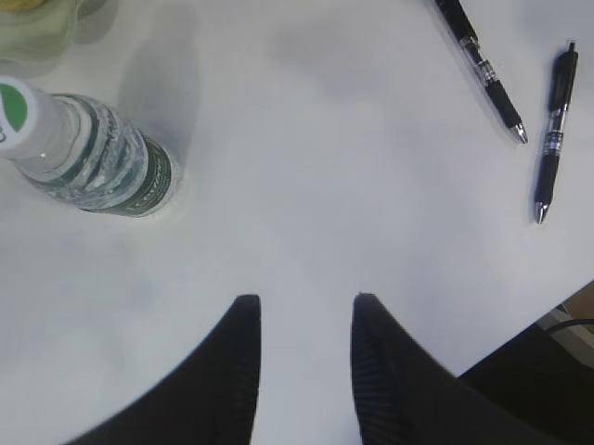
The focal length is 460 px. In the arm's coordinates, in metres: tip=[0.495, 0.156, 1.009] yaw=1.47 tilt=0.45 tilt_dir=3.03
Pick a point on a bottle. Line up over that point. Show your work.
Bottle: pixel (69, 143)
Spot straight below the gripper: (299, 271)
Offset right in the image ≈ -0.111 m
Offset up in the image ≈ 0.069 m
Image right, in the arm's axes = (cos(yaw), sin(yaw)) = (cos(1.47), sin(1.47)) = (0.101, 0.995)
Image up, in the arm's axes = (-sin(yaw), cos(yaw)) = (-0.995, 0.101)
Move = offset right · image right + offset up · image up = -0.111 · (0.101, 0.995) + 0.069 · (-0.995, 0.101) = (-0.080, -0.103) m
Target = tip + move = (0.495, 0.156) + (-0.080, -0.103) = (0.415, 0.053) m
Length of the move = √((-0.080)² + (-0.103)²) = 0.130 m
Lined up to begin with (within 0.02 m)? 0.130 ≥ 0.02, so no
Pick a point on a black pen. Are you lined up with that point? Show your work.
Black pen: pixel (566, 64)
Spot straight below the gripper: (299, 271)
Offset right in the image ≈ 0.209 m
Offset up in the image ≈ 0.166 m
Image right, in the arm's axes = (cos(yaw), sin(yaw)) = (cos(1.47), sin(1.47)) = (0.101, 0.995)
Image up, in the arm's axes = (-sin(yaw), cos(yaw)) = (-0.995, 0.101)
Move = offset right · image right + offset up · image up = 0.209 · (0.101, 0.995) + 0.166 · (-0.995, 0.101) = (-0.144, 0.225) m
Target = tip + move = (0.495, 0.156) + (-0.144, 0.225) = (0.351, 0.381) m
Length of the move = √((-0.144)² + 0.225²) = 0.267 m
Lined up (within 0.02 m)? 0.267 ≥ 0.02, so no
